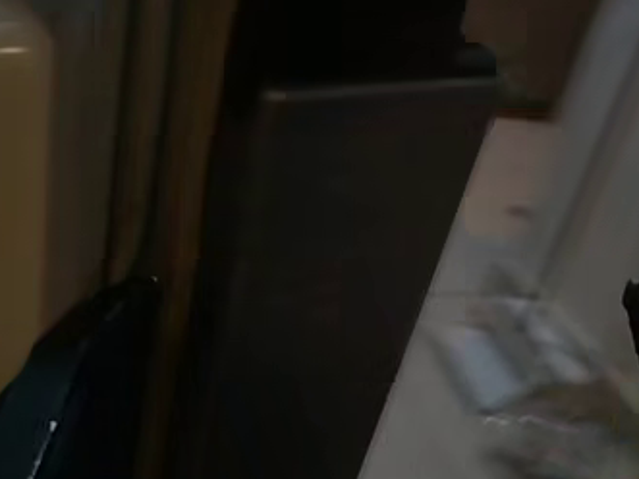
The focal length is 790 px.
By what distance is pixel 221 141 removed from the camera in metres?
0.093

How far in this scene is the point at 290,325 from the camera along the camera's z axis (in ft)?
0.366

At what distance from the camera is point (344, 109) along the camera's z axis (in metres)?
0.095

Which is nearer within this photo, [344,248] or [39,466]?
[39,466]

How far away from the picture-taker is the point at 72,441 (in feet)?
0.251

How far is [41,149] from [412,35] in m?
0.046

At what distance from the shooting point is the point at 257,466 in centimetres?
12.0

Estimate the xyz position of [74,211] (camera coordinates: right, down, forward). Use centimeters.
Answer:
(-3.1, -0.4, 9.9)

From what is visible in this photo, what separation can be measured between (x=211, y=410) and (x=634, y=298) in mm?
60

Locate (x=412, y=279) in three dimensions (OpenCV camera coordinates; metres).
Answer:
(0.014, 0.006, 0.116)

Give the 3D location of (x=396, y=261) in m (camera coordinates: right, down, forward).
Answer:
(0.011, 0.003, 0.113)

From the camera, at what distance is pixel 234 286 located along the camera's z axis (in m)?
0.100

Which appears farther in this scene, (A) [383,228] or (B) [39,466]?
(A) [383,228]

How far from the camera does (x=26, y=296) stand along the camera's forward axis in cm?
10.3

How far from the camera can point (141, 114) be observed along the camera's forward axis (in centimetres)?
9.1

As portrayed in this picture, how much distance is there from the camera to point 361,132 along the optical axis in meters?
0.098

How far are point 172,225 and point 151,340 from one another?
1.6cm

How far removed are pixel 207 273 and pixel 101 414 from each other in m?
0.022

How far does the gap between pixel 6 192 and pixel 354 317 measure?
5.1 cm
